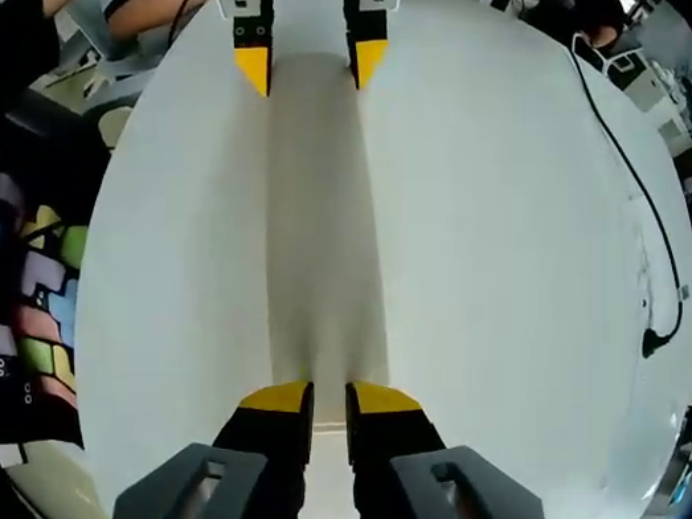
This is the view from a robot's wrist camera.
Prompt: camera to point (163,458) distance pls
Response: 12.3 cm.

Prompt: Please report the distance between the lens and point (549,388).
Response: 15.9 cm.

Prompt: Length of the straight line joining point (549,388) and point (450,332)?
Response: 11.2 cm.

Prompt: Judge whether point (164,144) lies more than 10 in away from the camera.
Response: No.

